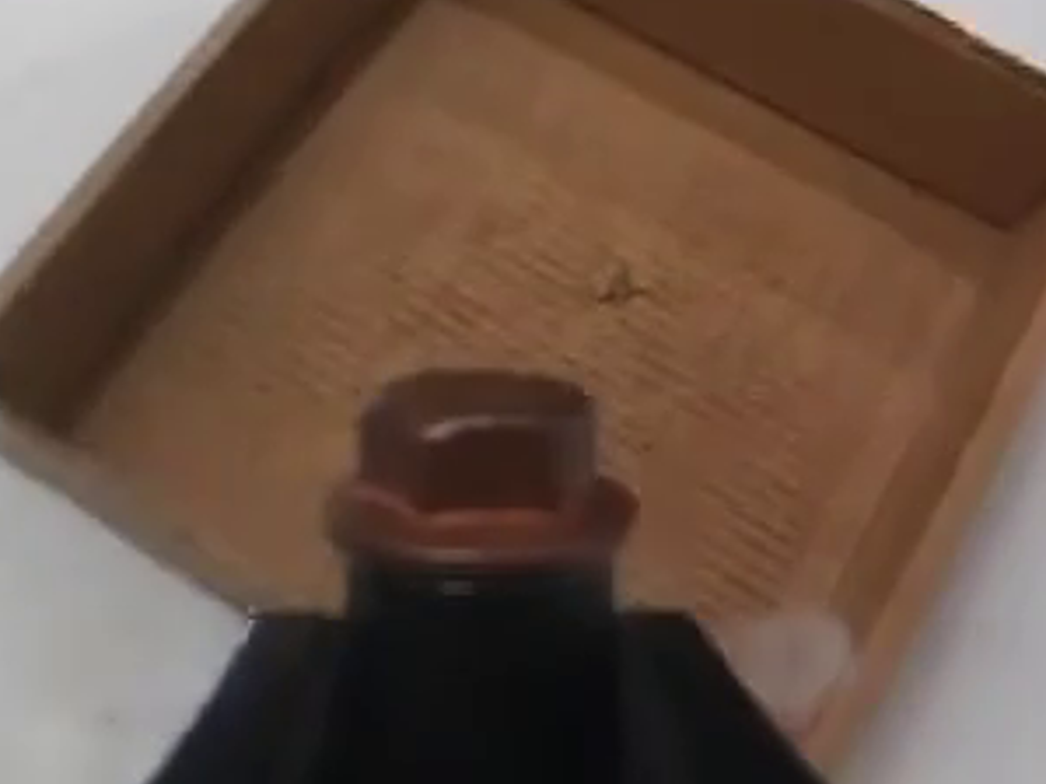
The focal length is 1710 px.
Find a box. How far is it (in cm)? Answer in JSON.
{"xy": [536, 113], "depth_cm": 35.5}
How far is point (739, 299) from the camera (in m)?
0.336
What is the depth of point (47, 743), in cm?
28.6
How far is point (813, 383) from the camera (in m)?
0.328
